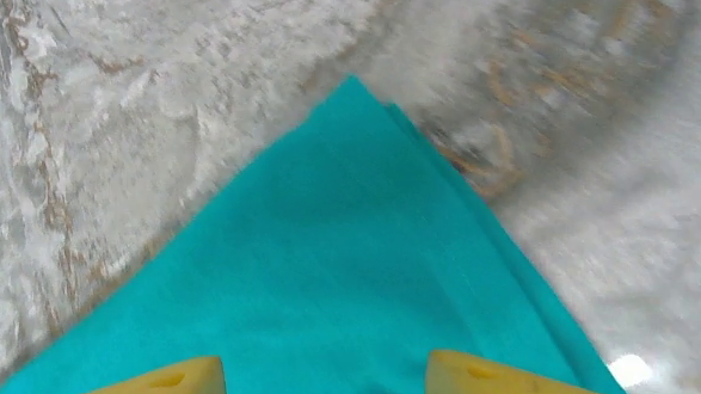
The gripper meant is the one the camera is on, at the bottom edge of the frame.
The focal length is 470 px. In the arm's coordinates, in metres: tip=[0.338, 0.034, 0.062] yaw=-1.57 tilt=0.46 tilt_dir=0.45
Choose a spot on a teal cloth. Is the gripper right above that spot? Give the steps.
Teal cloth: at (349, 258)
Spot straight below the gripper: (357, 314)
Error right in the picture ≈ -0.003 m
Error up in the picture ≈ 0.017 m
Picture right, in the arm's axes = (cos(yaw), sin(yaw)) = (cos(-1.57), sin(-1.57)) = (0.001, -1.000)
Picture up, in the arm's axes = (-sin(yaw), cos(yaw)) = (1.000, 0.001)
Move = error right × picture right + error up × picture up = -0.003 × (0.001, -1.000) + 0.017 × (1.000, 0.001) = (0.017, 0.003) m
Target = tip + move = (0.338, 0.034) + (0.017, 0.003) = (0.355, 0.037) m
Distance to move = √(0.017² + 0.003²) = 0.017 m
Lined up (within 0.02 m)? 0.017 < 0.02, so yes
